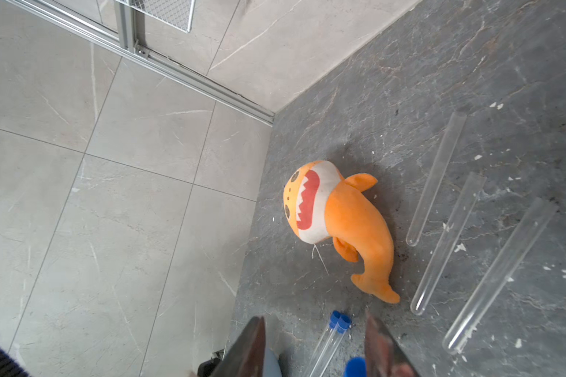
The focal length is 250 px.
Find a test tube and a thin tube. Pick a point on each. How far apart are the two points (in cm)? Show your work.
Test tube: pixel (540, 211), depth ~ 20.3 cm
Thin tube: pixel (458, 119), depth ~ 28.1 cm
Gap in the image plane ~ 9.5 cm
Depth gap = 28.1 - 20.3 = 7.8 cm
Distance = sqrt(gap in the image plane**2 + depth gap**2) = sqrt(9.5**2 + 7.8**2) = 12.3 cm
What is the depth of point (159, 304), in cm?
64.4
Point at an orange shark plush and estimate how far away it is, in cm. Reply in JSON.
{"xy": [328, 208], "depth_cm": 32.7}
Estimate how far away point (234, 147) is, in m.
0.791
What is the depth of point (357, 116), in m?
0.443
